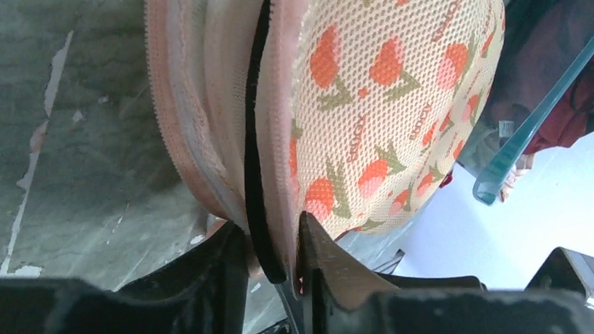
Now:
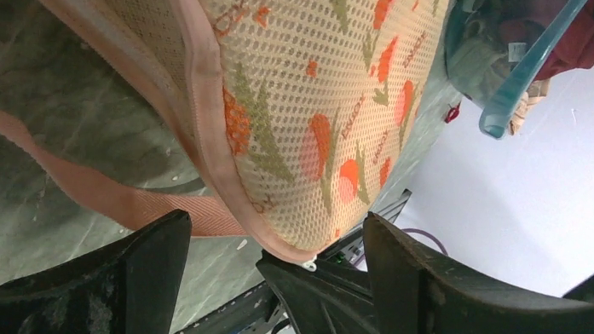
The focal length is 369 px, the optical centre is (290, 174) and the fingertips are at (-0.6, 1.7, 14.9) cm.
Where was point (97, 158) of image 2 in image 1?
[166, 193]
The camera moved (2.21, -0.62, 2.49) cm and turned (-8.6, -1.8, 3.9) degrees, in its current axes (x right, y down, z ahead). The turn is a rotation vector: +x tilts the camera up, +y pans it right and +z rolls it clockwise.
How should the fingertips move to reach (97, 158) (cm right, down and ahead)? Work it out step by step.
Match in image 1: (166, 193)
Lens distortion: small
Without the rotation = (166, 193) rotated by (8.6, 1.8, -3.9) degrees = (178, 146)
Parallax in x = 178 − 97 = 81 px
Pixels from centre = 178 − 290 = -112 px
Depth = (focal length × move right − pixels from centre × move ahead) ÷ parallax = (369 × 2.21 − (-112) × 2.49) ÷ 81 = (815.49 − (-278.88)) ÷ 81 = 1094.37 ÷ 81 = 13.5 cm
Right of the camera = (x − centre x) × depth ÷ focal length = (97 − 290) × 13.5 ÷ 369 = -7.1 cm
Down from the camera = (y − centre y) × depth ÷ focal length = (158 − 174) × 13.5 ÷ 369 = -0.6 cm
From the fingertips = (right, down, depth) − fingertips = (-7.1, -0.6, 13.5) − (-0.6, 1.7, 14.9) = (-6.5, -2.3, -1.4) cm
Between the fingers? no
